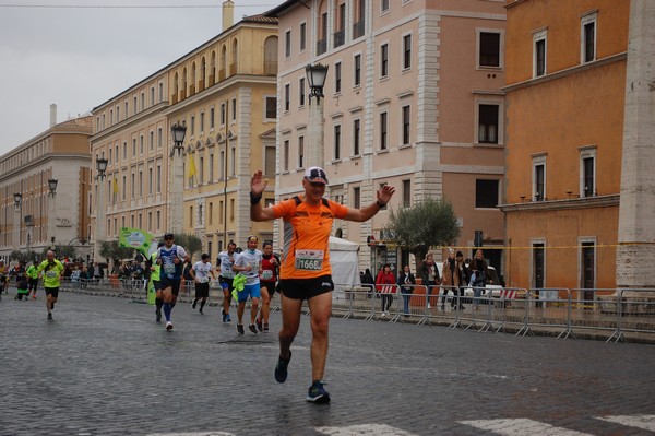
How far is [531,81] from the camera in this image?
161ft

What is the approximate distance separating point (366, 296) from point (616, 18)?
1384cm

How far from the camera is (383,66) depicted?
2398 inches

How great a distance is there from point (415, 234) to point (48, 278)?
21739 millimetres

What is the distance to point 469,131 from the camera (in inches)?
2250

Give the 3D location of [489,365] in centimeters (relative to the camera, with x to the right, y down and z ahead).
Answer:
(208, 189, 1694)

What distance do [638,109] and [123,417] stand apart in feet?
87.9

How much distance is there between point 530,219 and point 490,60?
11.0 meters

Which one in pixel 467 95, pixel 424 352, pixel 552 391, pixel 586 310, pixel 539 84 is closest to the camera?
pixel 552 391

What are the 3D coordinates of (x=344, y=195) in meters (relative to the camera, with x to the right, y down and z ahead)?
(0.82, -1.12, 64.25)

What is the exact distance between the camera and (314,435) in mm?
9492

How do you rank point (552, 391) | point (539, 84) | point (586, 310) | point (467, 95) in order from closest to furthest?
point (552, 391) < point (586, 310) < point (539, 84) < point (467, 95)

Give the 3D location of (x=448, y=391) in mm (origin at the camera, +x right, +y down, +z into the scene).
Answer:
(1174, 1689, 12844)

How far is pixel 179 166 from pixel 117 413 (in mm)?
49086

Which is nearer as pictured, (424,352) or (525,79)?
(424,352)

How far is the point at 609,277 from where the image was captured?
43.3 m

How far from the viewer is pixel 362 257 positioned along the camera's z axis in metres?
60.8

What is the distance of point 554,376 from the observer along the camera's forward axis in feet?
50.0

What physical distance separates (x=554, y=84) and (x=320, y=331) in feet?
121

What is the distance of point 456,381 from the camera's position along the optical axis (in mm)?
14031

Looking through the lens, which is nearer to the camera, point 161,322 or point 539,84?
point 161,322

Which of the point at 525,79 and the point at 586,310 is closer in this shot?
the point at 586,310

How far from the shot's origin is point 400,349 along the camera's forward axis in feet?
66.9
